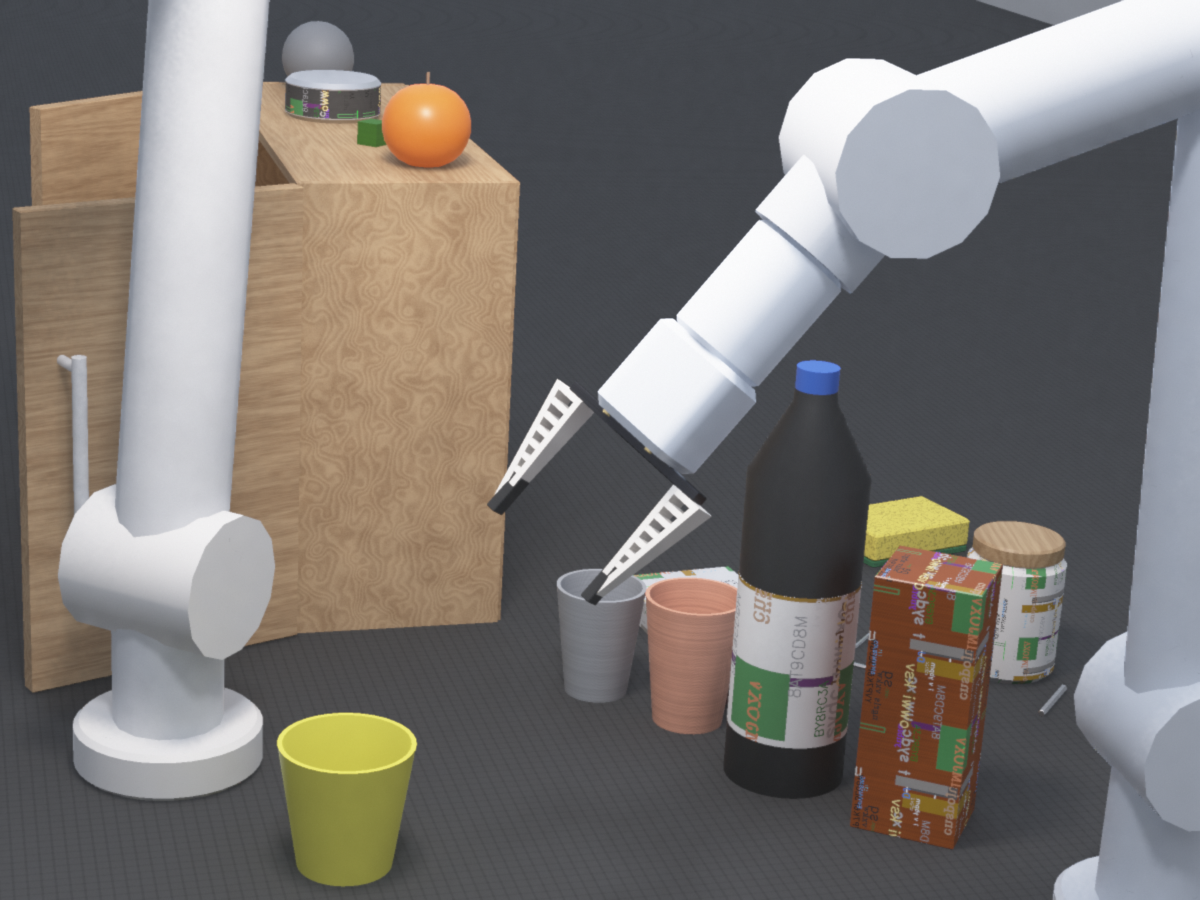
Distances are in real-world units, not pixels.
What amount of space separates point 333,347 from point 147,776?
1.308ft

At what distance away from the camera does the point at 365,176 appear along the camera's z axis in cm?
178.9

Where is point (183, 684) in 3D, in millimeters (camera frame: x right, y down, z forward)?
(-290, 163, 1575)

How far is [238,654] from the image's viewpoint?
5.965ft

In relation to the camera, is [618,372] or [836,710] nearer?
[618,372]

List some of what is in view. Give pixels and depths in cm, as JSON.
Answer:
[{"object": "can", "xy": [332, 96], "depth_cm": 198.7}, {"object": "cup", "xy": [598, 636], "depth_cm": 174.3}]

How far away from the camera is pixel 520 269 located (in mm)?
3102

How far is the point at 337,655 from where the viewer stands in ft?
5.994

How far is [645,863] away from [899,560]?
271 mm

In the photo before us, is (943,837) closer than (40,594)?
Yes

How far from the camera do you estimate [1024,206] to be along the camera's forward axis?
3.703 metres

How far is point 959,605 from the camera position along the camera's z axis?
4.977 ft

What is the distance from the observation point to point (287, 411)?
5.869 ft

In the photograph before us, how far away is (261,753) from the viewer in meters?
1.631

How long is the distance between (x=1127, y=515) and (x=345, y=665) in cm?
86.6

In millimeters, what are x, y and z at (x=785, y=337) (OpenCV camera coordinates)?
(102, -62, 1247)

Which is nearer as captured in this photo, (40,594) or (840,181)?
(840,181)

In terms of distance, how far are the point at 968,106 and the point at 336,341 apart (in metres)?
0.722
